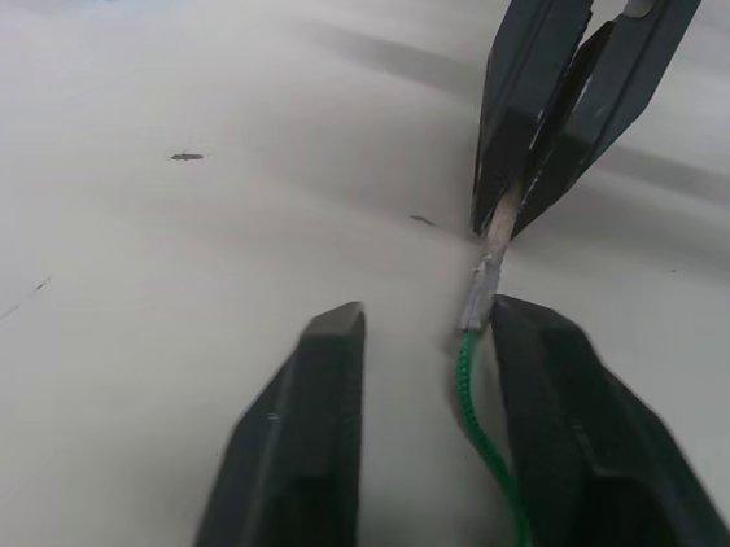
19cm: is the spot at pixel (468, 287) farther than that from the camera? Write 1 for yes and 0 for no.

0

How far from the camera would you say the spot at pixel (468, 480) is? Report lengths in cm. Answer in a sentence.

In camera coordinates, the spot at pixel (468, 480) has a depth of 8.7cm.

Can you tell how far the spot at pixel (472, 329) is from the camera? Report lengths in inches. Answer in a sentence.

The spot at pixel (472, 329) is at a depth of 4.0in.

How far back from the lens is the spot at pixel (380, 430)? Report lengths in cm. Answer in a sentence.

The distance from the camera to the spot at pixel (380, 430) is 9.2cm.

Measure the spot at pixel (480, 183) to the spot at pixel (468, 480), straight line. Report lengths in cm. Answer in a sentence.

A string stretched from the spot at pixel (480, 183) to the spot at pixel (468, 480) would measure 5.9cm.

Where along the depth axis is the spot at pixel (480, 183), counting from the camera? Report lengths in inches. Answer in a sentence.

In this image, the depth of the spot at pixel (480, 183) is roughly 4.2in.

